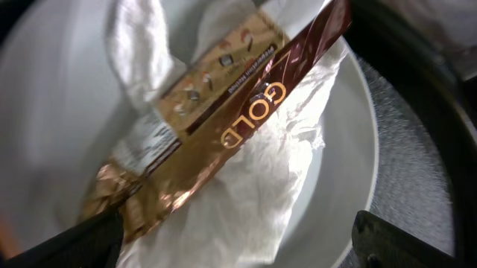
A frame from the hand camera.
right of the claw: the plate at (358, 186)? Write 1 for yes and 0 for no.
1
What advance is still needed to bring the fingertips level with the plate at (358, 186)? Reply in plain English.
Roughly 3cm.
